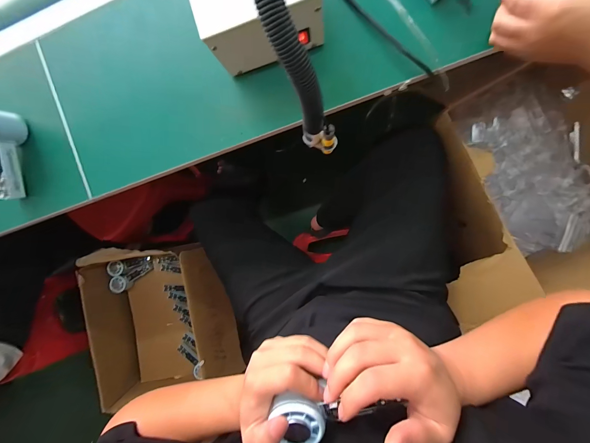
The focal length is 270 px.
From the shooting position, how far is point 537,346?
292mm

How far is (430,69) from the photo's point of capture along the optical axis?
402mm

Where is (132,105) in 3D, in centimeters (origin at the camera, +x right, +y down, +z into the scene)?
(-36.9, -26.2, 61.0)

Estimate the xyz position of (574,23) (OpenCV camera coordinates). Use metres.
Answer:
(0.306, -0.217, 0.296)

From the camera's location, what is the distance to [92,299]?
981 millimetres

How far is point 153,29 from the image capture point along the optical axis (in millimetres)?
526

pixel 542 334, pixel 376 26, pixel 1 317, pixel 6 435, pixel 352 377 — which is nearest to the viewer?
pixel 352 377

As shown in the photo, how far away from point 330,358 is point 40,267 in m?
1.053

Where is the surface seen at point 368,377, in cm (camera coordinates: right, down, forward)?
(6.2, 13.2, 22.8)

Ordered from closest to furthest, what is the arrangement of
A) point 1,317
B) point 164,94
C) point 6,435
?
point 164,94, point 1,317, point 6,435

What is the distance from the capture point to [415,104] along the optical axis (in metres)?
0.764

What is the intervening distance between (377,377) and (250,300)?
0.418 metres

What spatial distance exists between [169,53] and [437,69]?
1.766 feet

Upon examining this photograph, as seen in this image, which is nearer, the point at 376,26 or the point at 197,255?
the point at 376,26

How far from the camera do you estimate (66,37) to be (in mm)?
461

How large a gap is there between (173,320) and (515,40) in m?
1.162

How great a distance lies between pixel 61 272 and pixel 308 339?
3.493 ft

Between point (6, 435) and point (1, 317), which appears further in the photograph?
point (6, 435)

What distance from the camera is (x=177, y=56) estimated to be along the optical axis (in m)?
0.599

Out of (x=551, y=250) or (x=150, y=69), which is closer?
(x=150, y=69)

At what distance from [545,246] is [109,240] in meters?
1.288

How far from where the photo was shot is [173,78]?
62.8 cm

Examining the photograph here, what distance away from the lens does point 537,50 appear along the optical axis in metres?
0.332
